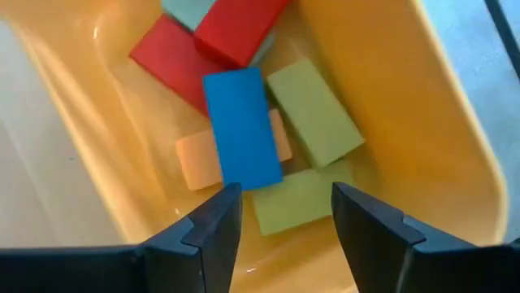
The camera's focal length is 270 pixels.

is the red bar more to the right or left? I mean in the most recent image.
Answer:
left
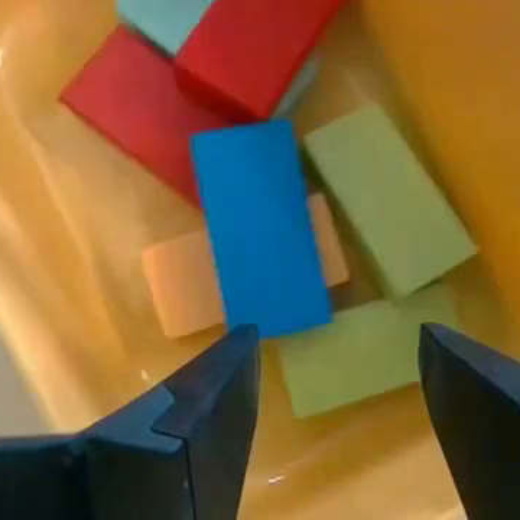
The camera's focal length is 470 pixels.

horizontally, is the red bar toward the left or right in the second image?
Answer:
left
